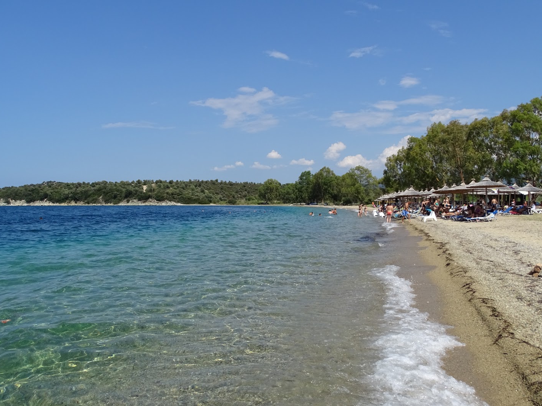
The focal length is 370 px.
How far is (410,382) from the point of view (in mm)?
4290

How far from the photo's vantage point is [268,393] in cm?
411

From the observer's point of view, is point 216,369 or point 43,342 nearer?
point 216,369

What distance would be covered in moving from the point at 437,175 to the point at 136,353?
56334 millimetres

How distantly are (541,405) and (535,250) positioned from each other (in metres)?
8.51

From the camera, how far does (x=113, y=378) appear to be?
4.51 metres

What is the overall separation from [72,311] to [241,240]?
1250 centimetres

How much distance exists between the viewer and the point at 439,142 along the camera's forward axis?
167 feet

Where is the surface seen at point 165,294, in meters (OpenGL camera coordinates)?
(-2.38, -2.06, -8.18)

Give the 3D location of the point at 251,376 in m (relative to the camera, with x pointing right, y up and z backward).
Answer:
(-0.24, -2.12, -4.50)

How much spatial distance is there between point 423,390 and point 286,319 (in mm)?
2831

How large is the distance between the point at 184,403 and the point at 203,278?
5965 mm

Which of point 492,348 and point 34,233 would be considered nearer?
point 492,348

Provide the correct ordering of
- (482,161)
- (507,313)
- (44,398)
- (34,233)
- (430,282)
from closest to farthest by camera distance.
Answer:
(44,398)
(507,313)
(430,282)
(34,233)
(482,161)

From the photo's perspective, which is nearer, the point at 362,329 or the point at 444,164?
the point at 362,329

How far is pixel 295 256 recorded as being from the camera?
13.7m

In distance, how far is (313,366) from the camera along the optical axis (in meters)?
4.71

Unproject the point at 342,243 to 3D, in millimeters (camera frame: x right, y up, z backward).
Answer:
(3313, -1917, -17380)

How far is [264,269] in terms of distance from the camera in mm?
11054

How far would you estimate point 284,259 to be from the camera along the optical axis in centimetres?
1295

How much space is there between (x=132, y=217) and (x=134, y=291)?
4269 cm

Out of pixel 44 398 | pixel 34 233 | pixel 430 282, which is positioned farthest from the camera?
pixel 34 233

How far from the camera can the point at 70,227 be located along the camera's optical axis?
30736 mm
